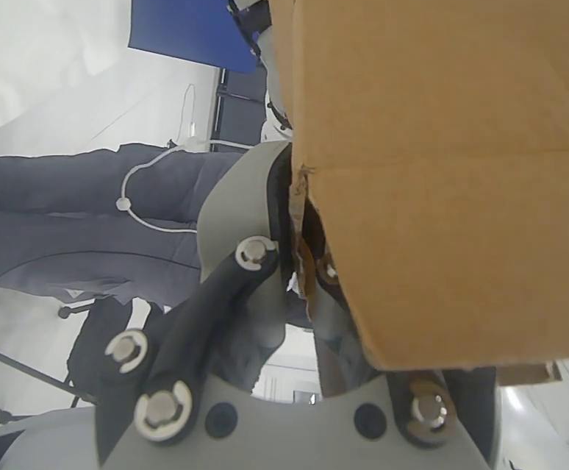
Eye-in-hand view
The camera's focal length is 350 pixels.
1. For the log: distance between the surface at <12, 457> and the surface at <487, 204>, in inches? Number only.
21.4
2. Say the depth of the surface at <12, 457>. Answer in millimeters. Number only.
414
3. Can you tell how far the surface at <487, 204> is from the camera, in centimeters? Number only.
7.3
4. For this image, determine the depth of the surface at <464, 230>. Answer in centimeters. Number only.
7.3
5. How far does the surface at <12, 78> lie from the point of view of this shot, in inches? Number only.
11.6
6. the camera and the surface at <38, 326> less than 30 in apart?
No.
